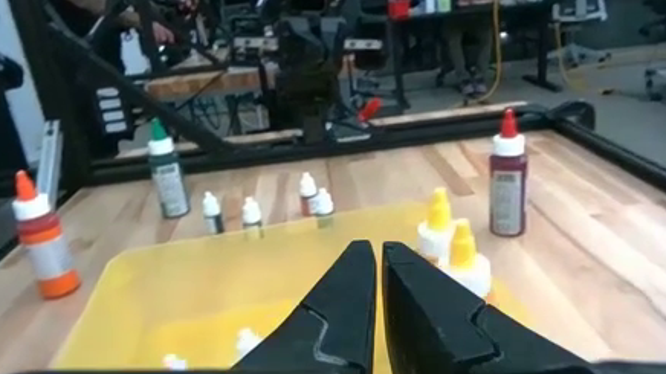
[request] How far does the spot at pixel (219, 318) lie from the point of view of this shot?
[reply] The camera is 407 mm from the spot at pixel (219, 318).
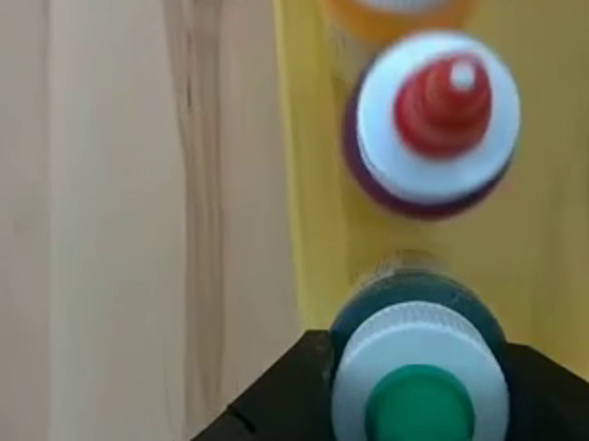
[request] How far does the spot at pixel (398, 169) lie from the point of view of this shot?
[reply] The camera is 103 mm from the spot at pixel (398, 169).
